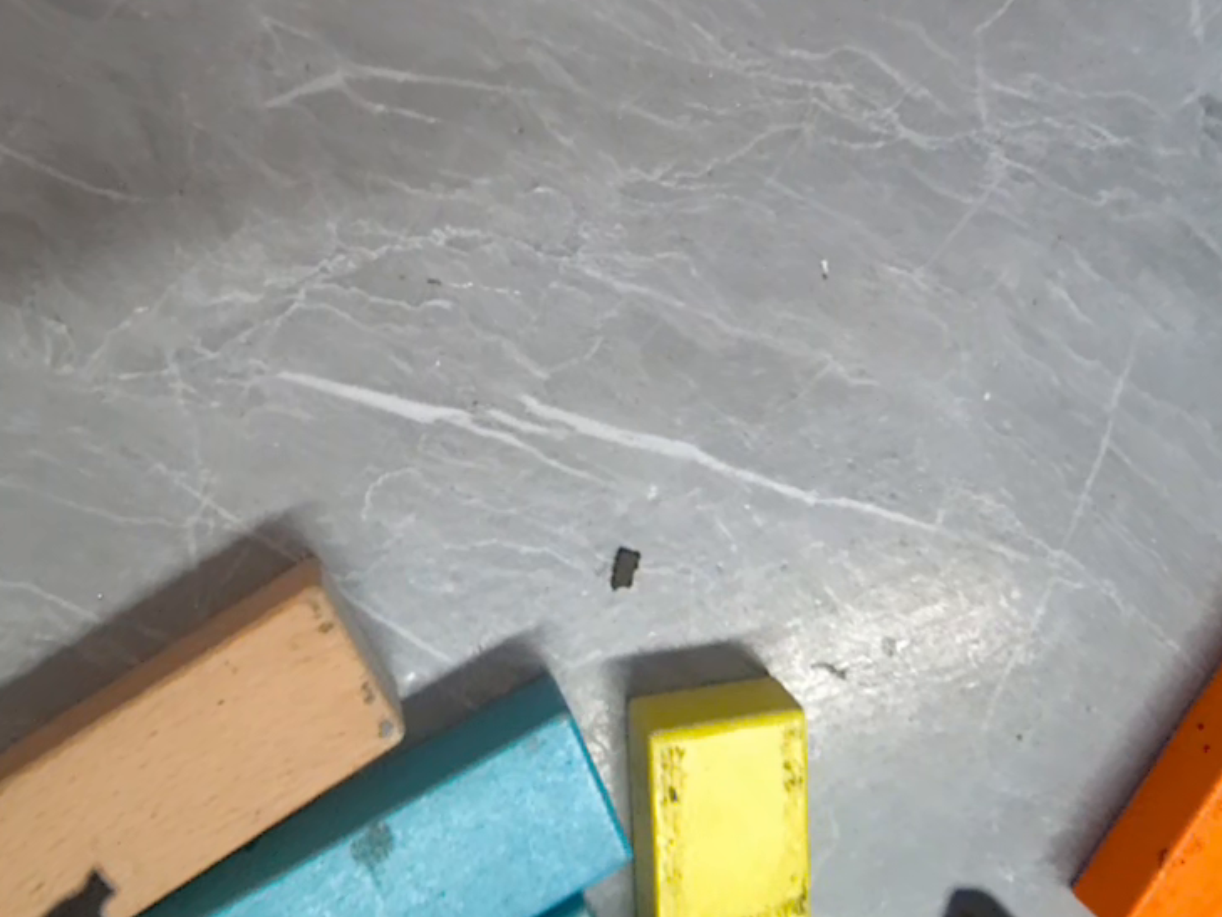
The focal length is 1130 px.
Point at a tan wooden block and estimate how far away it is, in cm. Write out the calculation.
Position in the image: (108, 812)
Edges: (44, 724), (157, 902)
Apparent size = sqrt((157 - 44)^2 + (902 - 724)^2) = 211 px
Real size ≈ 3.2 cm
Distance from the camera = focal length * real size / apparent size = 1130 * 3.2 / 211 = 17.1 cm
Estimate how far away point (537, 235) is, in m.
0.191
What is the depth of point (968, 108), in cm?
20.4
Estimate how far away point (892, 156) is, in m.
0.203
